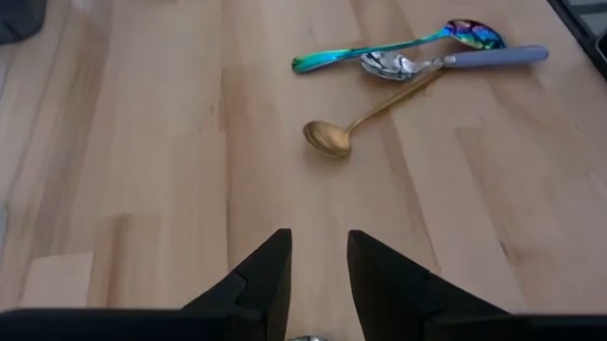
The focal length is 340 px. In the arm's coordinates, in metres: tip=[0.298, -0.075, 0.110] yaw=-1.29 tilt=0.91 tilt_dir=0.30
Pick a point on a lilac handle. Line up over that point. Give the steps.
Lilac handle: pixel (495, 55)
Spot straight below the gripper: (314, 320)
Error right in the picture: about 0.163 m
Error up in the picture: about 0.215 m
Picture right, in the arm's axes = (cos(yaw), sin(yaw)) = (cos(-1.29), sin(-1.29)) = (0.277, -0.961)
Picture up, in the arm's axes = (-sin(yaw), cos(yaw)) = (0.961, 0.277)
Move = error right * picture right + error up * picture up = 0.163 * (0.277, -0.961) + 0.215 * (0.961, 0.277) = (0.252, -0.097) m
New position = tip + move = (0.298, -0.075) + (0.252, -0.097) = (0.550, -0.172) m
Length of the move = sqrt(0.252^2 + (-0.097)^2) = 0.270 m
Lined up already (within 0.02 m)? 0.270 >= 0.02, so no
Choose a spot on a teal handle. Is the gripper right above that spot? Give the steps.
Teal handle: pixel (322, 59)
Spot straight below the gripper: (314, 320)
Error right in the picture: about 0.011 m
Error up in the picture: about 0.215 m
Picture right, in the arm's axes = (cos(yaw), sin(yaw)) = (cos(-1.29), sin(-1.29)) = (0.277, -0.961)
Picture up, in the arm's axes = (-sin(yaw), cos(yaw)) = (0.961, 0.277)
Move = error right * picture right + error up * picture up = 0.011 * (0.277, -0.961) + 0.215 * (0.961, 0.277) = (0.210, 0.049) m
New position = tip + move = (0.298, -0.075) + (0.210, 0.049) = (0.508, -0.026) m
Length of the move = sqrt(0.210^2 + 0.049^2) = 0.216 m
Lined up (within 0.02 m)? 0.216 >= 0.02, so no
